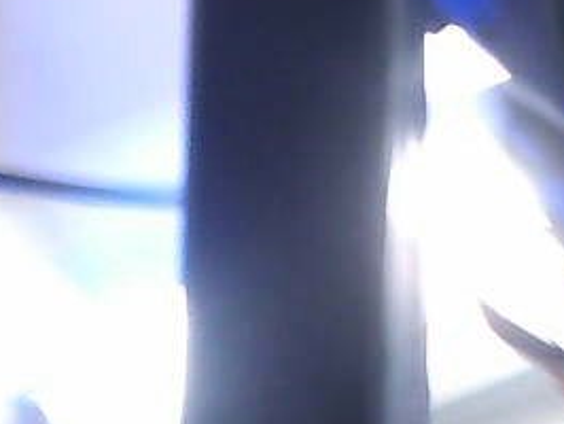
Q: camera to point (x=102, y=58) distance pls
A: It's 0.437 metres away.
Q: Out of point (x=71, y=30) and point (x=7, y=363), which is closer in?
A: point (x=71, y=30)
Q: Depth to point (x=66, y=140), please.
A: Somewhere near 0.448 metres.
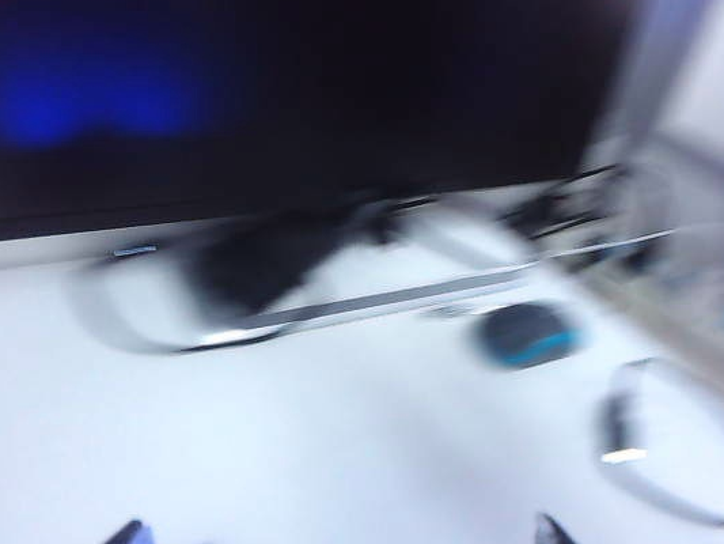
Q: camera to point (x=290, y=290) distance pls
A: It's 0.535 metres away.
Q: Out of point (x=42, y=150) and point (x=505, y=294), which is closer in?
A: point (x=42, y=150)
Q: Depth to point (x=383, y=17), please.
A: Somewhere near 0.435 metres.
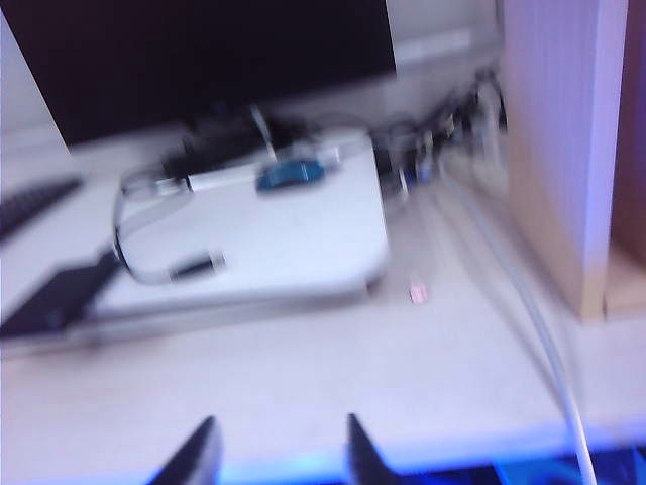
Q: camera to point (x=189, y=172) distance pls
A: It's 0.750 metres away.
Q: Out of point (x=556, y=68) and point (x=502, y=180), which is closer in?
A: point (x=556, y=68)
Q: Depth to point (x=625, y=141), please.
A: Somewhere near 0.383 metres.
